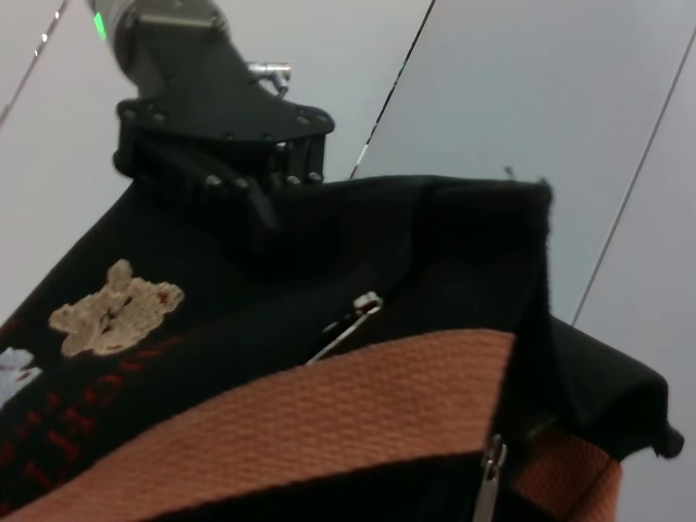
the surface at (12, 34) ↔ the surface at (228, 94) distance = 19.9 in.
the surface at (102, 337) ↔ the surface at (336, 101) distance = 28.7 in.
the surface at (9, 202) ↔ the surface at (562, 171) distance = 22.8 in.
depth at the surface at (593, 160) = 26.2 in.
the surface at (102, 337) camera depth = 8.7 in.
range to the surface at (9, 202) = 27.4 in.
estimated depth of the surface at (562, 171) = 27.1 in.
camera-to-surface at (228, 94) distance = 10.8 in.
